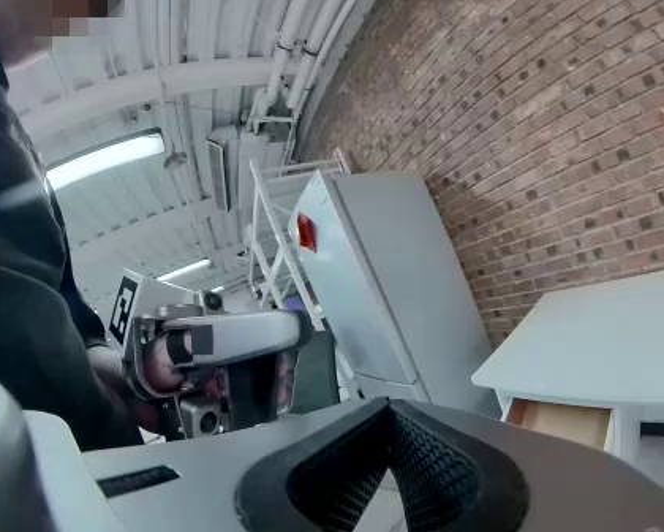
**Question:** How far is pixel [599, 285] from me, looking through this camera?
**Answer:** 514 millimeters

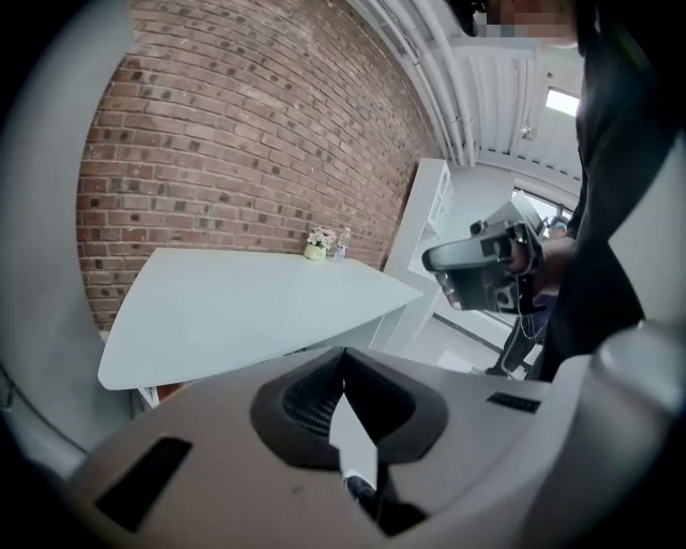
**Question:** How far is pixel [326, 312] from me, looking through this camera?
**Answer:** 444 millimeters

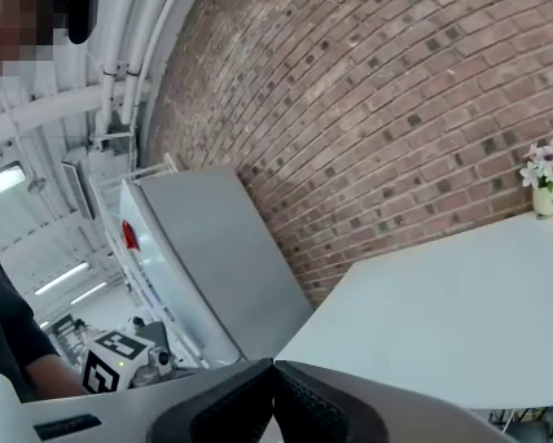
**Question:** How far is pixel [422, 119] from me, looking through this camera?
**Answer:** 538 millimeters

